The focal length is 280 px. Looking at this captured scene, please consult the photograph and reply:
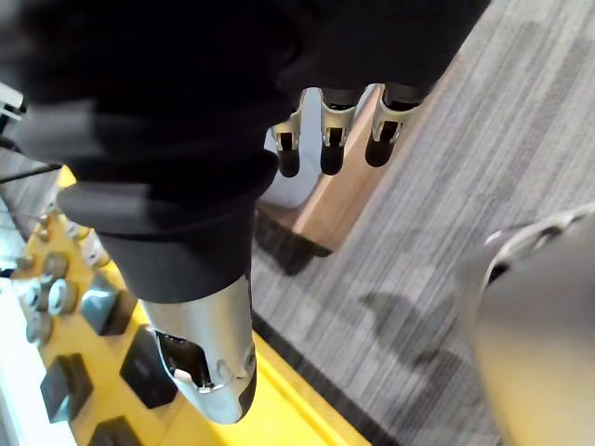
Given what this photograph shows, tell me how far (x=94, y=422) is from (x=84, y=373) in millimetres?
104

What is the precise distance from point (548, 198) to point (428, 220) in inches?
7.68

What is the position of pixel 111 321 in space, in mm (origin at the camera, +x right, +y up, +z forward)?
(-369, -181, 581)

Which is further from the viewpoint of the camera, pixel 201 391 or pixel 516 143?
pixel 516 143

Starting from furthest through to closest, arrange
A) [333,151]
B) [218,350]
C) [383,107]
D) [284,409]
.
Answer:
[284,409] → [333,151] → [383,107] → [218,350]

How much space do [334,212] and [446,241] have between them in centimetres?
22.9

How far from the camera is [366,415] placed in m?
0.557

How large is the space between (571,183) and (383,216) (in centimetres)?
31.7

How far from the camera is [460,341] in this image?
510mm

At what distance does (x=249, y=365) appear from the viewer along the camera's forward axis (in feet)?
0.288

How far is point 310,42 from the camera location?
5.3 cm

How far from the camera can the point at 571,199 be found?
1.563 feet

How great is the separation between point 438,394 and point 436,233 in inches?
11.72

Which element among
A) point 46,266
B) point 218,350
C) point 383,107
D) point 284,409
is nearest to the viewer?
point 218,350

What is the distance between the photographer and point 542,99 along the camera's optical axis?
0.527 m

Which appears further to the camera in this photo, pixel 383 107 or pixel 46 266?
pixel 46 266

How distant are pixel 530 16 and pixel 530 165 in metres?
0.332

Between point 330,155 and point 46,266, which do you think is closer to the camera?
point 330,155

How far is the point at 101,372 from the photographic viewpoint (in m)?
0.612

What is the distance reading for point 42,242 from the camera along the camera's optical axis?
89.0cm

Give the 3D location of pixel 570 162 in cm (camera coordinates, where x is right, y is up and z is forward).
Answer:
(49.0, 12.5, 48.7)

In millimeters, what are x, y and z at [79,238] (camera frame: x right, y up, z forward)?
(-574, -13, 768)

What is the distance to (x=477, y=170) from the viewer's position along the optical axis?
1.822 feet
